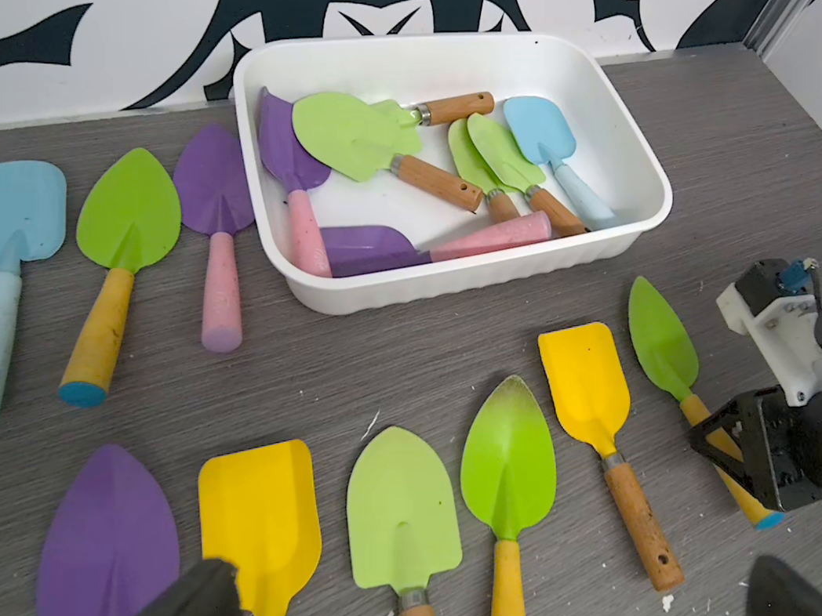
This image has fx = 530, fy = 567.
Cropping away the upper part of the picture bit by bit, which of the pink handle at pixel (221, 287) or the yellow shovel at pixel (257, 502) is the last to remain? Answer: the yellow shovel
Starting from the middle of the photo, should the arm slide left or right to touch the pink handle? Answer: left
